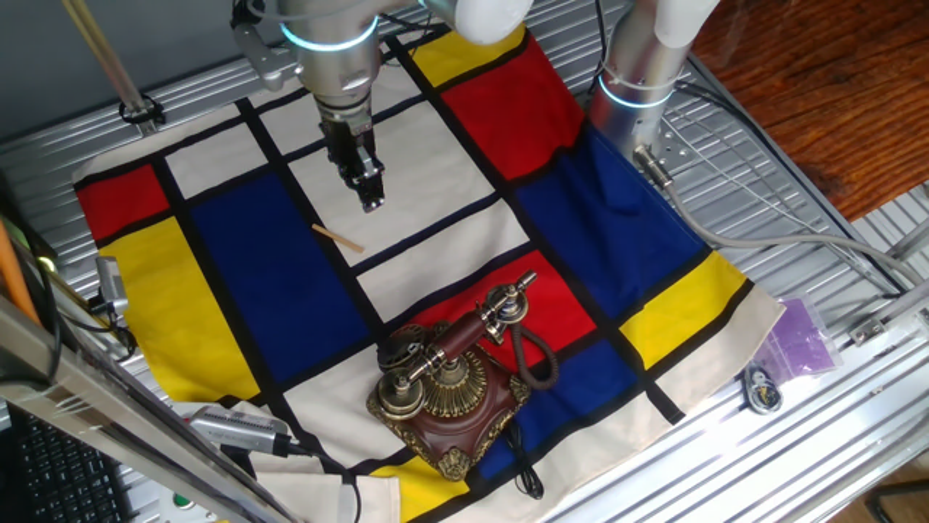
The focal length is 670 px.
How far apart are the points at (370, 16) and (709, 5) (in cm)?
50.2
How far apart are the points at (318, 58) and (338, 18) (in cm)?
6.6
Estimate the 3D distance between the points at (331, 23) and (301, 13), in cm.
3.0
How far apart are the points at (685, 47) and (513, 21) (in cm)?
43.6
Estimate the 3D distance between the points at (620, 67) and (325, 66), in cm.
51.5
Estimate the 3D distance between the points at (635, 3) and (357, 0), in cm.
46.8
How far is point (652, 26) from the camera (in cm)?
94.1
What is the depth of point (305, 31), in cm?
66.7
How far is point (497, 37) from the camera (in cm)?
66.6
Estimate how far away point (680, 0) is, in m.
0.878
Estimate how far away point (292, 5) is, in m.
0.644
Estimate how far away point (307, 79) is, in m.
0.735
